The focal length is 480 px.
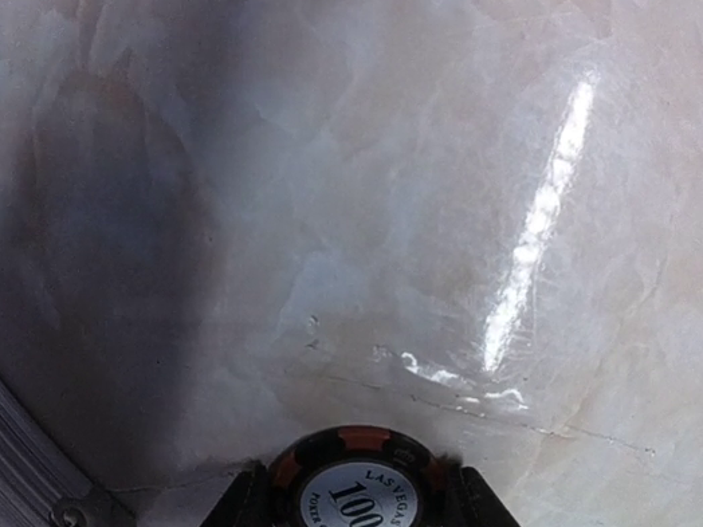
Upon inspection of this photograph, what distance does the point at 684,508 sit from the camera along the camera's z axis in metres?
0.099

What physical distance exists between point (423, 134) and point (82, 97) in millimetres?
69

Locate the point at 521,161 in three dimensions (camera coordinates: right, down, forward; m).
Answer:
(0.032, -0.019, 0.084)

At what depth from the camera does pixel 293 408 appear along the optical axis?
93 millimetres

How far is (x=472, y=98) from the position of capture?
0.271ft

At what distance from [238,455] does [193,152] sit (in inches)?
2.52

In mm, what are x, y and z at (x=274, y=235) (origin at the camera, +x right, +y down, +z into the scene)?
(-14, -5, 87)

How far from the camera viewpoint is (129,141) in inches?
3.33

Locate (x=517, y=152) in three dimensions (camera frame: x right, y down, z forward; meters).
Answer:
(0.031, -0.021, 0.084)

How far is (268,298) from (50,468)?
0.069 m

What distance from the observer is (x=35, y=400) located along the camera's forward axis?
9.5 centimetres

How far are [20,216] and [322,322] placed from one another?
0.234 feet

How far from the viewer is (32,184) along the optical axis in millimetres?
86

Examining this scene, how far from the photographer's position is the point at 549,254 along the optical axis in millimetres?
87

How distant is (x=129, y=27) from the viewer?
0.264ft

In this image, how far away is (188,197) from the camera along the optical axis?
0.283 feet

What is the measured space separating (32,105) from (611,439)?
5.94 inches

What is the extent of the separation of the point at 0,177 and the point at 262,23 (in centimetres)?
6.8
